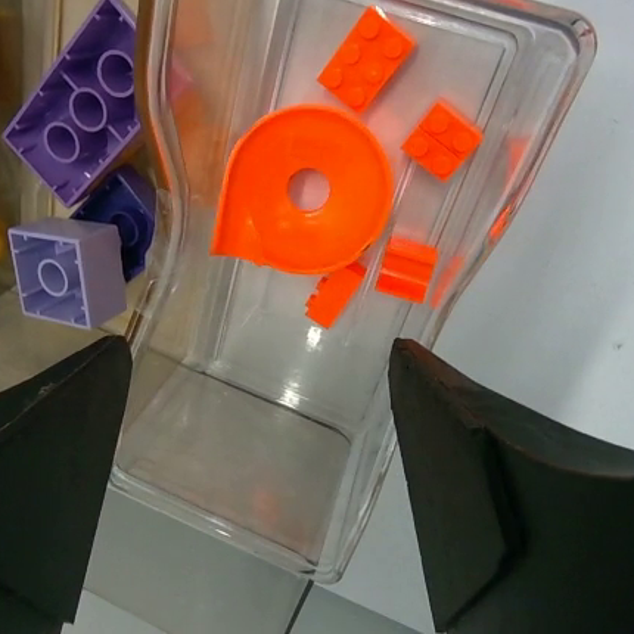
(1) Shove the purple brick at (74, 126) away from the small orange plastic brick at (375, 47): does it go right or left in this picture?
Options: left | right
Solution: left
(2) After trading the spots of the purple brick at (74, 126) and the small orange plastic brick at (375, 47), which way would the purple brick at (74, 126) have moved in the picture, right or left?
Options: left | right
Solution: right
